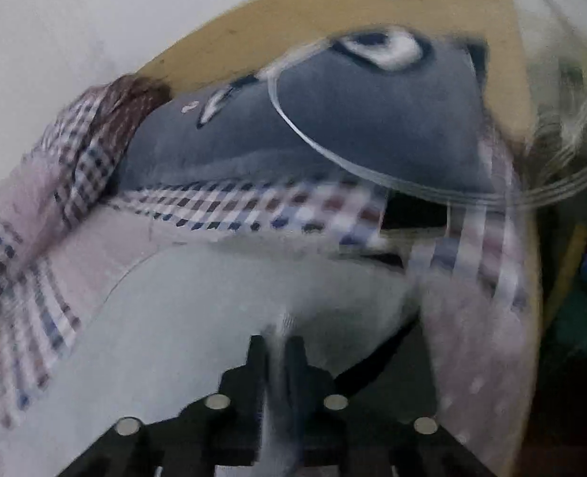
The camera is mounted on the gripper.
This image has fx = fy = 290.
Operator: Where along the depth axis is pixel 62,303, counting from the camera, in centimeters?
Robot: approximately 39.1 cm
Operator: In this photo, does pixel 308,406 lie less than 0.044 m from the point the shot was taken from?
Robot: no
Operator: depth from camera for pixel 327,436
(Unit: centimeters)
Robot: approximately 6.5 cm
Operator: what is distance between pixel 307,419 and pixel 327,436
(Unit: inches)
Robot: approximately 0.3 in
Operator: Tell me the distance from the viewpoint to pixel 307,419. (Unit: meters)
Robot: approximately 0.071 m
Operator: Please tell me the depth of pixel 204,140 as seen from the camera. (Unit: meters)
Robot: approximately 0.532 m
